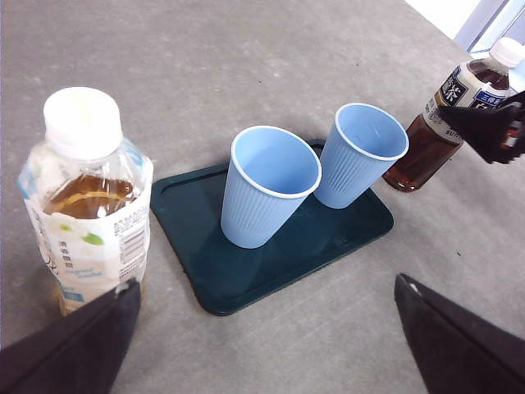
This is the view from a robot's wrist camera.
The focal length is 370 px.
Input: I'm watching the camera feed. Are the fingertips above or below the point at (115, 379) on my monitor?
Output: above
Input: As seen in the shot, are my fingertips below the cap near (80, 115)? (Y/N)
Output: Y
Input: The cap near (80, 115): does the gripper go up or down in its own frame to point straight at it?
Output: up
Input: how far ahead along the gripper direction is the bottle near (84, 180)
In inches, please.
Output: 2.5
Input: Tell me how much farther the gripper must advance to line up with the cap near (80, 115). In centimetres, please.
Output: 5.9
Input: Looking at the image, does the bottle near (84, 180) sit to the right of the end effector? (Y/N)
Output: N
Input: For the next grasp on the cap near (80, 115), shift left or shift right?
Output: left
